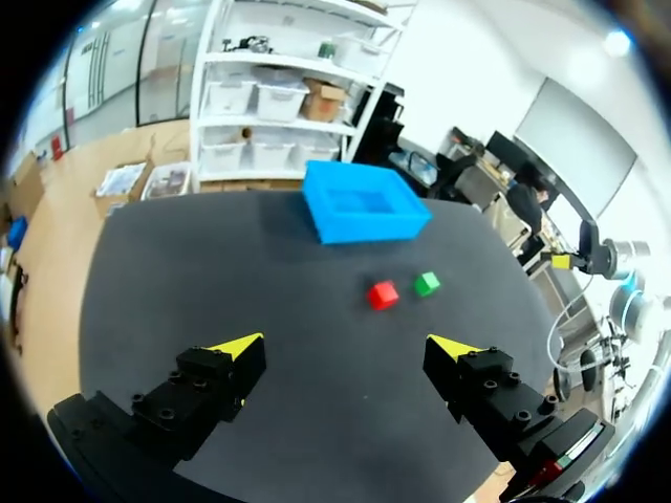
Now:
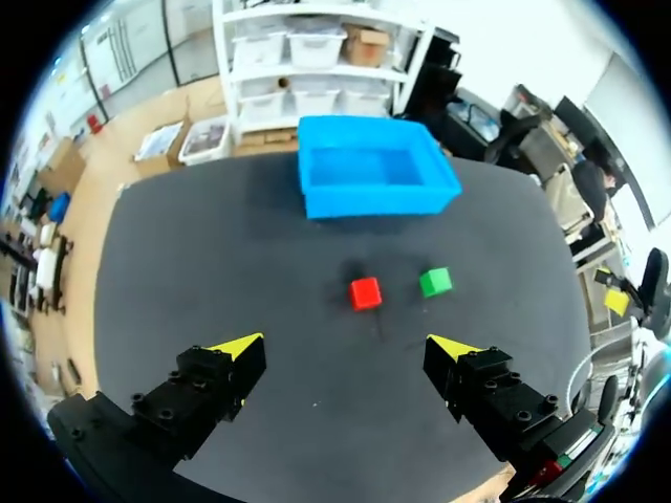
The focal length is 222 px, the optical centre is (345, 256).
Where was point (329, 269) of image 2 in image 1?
[347, 281]
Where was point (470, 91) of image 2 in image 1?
[409, 140]
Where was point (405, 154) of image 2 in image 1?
[379, 195]
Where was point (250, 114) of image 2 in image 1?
[209, 163]
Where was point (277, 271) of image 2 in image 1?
[304, 285]
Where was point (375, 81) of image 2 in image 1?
[325, 135]
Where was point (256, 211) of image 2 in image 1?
[272, 235]
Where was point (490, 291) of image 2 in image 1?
[463, 290]
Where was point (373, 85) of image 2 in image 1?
[323, 139]
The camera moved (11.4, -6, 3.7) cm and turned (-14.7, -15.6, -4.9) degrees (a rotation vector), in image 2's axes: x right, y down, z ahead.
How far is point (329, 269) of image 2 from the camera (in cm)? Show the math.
In image 1: (347, 281)
Lens distortion: small
Corrected for the turn = (347, 281) rotated by (14.7, 15.6, 4.9) degrees = (410, 226)
Disparity in x = 410 - 329 = 81 px
Pixels from centre = 410 - 345 = 65 px
Depth = (focal length * move right - pixels from centre * move ahead) / disparity = (222 * 11.4 - 65 * 3.7) / 81 = (2530.8 - 240.5) / 81 = 2290.3 / 81 = 28.3 cm
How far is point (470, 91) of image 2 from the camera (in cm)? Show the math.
In image 1: (409, 140)
Lens distortion: too large to triangulate
Depth by eye ≈ 145.1 cm
